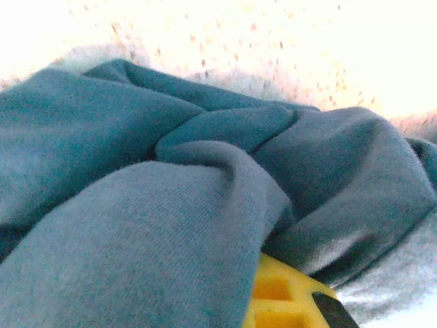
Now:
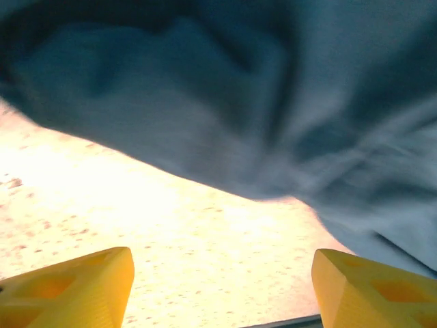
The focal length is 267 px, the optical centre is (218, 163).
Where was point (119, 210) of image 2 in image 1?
out of view
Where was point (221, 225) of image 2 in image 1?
out of view
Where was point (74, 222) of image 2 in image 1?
out of view
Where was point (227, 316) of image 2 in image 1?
out of view
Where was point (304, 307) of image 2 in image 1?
out of view
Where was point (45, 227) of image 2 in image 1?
out of view
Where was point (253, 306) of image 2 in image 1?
out of view
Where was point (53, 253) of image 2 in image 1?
out of view
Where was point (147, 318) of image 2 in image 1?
out of view
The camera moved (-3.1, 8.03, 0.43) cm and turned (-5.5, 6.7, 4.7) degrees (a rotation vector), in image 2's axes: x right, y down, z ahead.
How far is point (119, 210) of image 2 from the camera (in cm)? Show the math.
In image 1: out of view, so can't triangulate
Depth by eye ~ 16.5 cm
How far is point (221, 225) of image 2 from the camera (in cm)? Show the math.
In image 1: out of view, so can't triangulate
Depth by eye ~ 21.9 cm
